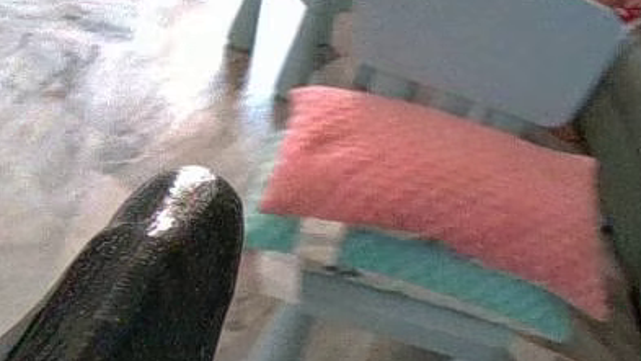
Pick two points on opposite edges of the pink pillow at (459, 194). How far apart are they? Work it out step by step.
Actual span ~ 40.6 cm
Edges: (285, 139), (599, 239)
Span in the image = sqrt((599 - 285)**2 + (239 - 139)**2) = 330 px
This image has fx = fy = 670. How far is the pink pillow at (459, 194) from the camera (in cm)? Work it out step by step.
Distance = focal length * actual span / span in the image = 670 * 40.6 / 330 = 82.4 cm
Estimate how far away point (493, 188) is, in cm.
80.3
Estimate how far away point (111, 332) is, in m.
0.064
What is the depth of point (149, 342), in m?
0.070
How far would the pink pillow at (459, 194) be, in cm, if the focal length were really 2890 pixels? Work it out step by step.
Distance = focal length * actual span / span in the image = 2890 * 40.6 / 330 = 355.6 cm
